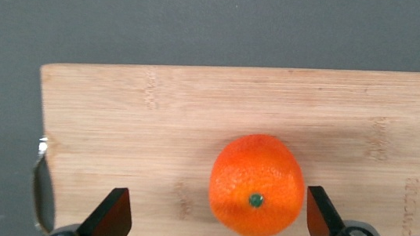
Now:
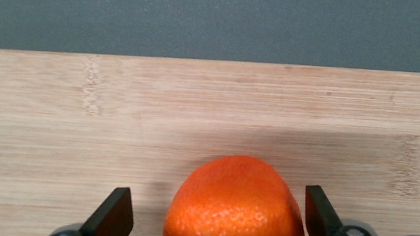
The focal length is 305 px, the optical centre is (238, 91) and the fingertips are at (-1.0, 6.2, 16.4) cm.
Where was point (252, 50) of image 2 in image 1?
[264, 58]
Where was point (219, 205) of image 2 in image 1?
[246, 164]
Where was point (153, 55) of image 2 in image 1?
[192, 64]
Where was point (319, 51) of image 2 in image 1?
[313, 57]
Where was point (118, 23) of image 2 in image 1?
[166, 42]
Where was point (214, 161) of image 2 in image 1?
[240, 138]
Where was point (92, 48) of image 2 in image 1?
[147, 60]
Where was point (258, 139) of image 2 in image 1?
[270, 122]
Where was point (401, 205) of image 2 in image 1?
[375, 168]
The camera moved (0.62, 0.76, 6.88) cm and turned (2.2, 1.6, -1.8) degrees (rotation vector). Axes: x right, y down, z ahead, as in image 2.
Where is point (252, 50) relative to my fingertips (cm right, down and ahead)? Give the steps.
Same point in image 1: (264, 58)
Lens distortion: small
Without the rotation = (264, 58) rotated by (-2.2, -1.6, 1.8) degrees = (256, 71)
Disparity in y = 71 - 50 = 21 px
Pixels from centre = 71 - 91 = -20 px
Depth = (focal length * move down - pixels from centre * move ahead) / disparity = (305 * 0.76 - (-20) * 6.88) / 21 = (231.8 - (-137.6)) / 21 = 369.4 / 21 = 17.6 cm
Right of the camera = (x - centre x) * depth / focal length = (252 - 238) * 17.6 / 305 = 0.8 cm
Down from the camera = (y - centre y) * depth / focal length = (50 - 91) * 17.6 / 305 = -2.4 cm
Offset = (right, down, depth) - fingertips = (0.8, -2.4, 17.6) - (-1.0, 6.2, 16.4) = (1.8, -8.6, 1.2) cm
Between the fingers? no
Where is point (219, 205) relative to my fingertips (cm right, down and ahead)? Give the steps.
Same point in image 1: (246, 164)
Lens distortion: small, but the parallax is too slight for a reliable depth
Depth by eye ≈ 12.5 cm
Right of the camera = (x - centre x) * depth / focal length = (219 - 238) * 12.5 / 305 = -0.8 cm
Down from the camera = (y - centre y) * depth / focal length = (205 - 91) * 12.5 / 305 = 4.7 cm
Offset = (right, down, depth) - fingertips = (-0.8, 4.7, 12.5) - (-1.0, 6.2, 16.4) = (0.2, -1.5, -3.9) cm
Between the fingers? no
